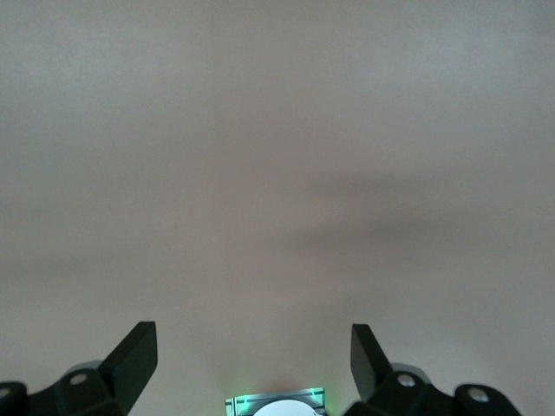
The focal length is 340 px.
nearer the camera, point [144, 152] or point [440, 365]: Point [144, 152].
farther item, point [47, 390] vs point [169, 221]: Point [169, 221].
estimated 3D distance, point [520, 280] to point [47, 390]: 758 mm.
point [159, 162] depth from viewpoint: 499 mm.
